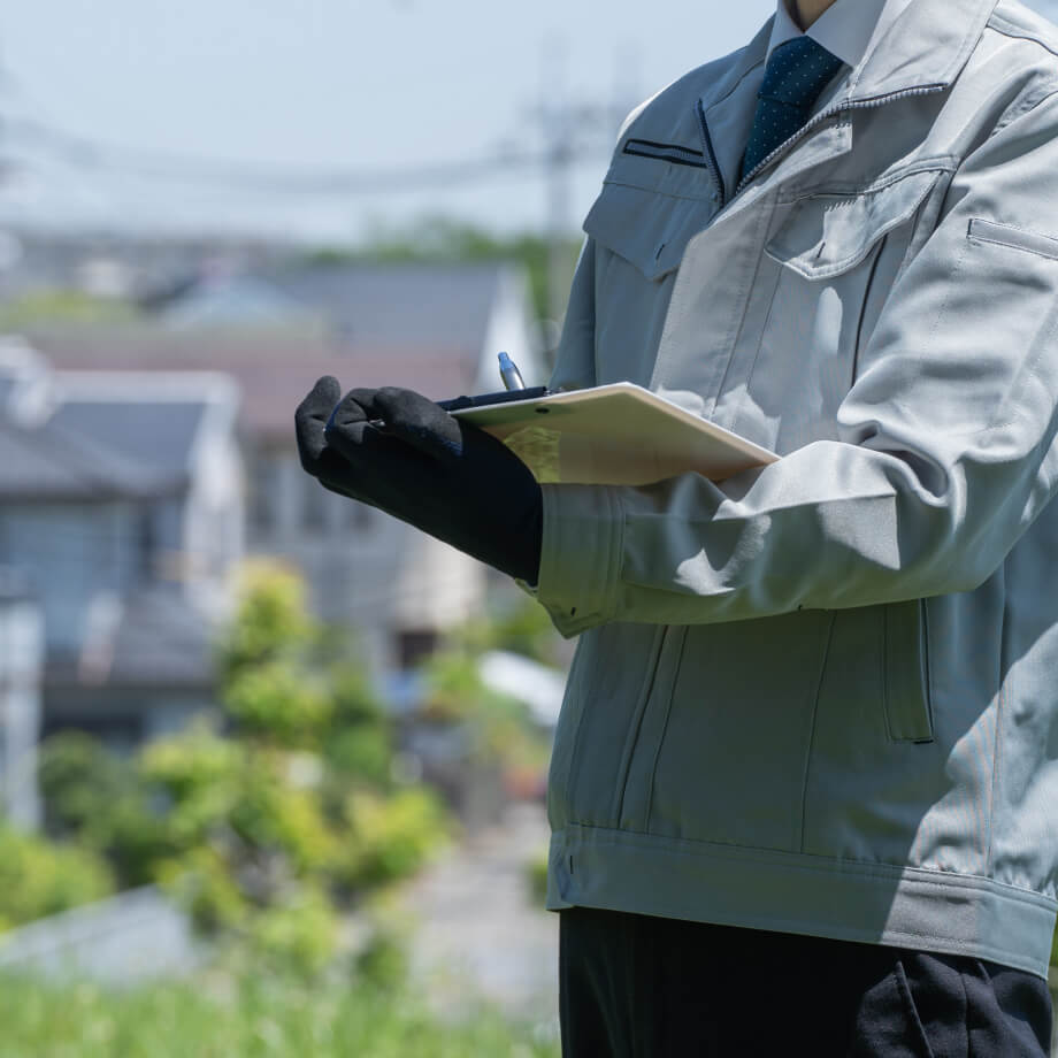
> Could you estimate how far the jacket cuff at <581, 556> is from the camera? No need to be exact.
Roughly 165cm
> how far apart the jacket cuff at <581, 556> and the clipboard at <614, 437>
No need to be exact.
Roughly 10cm
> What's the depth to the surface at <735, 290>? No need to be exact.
Roughly 180cm
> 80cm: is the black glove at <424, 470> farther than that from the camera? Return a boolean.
True
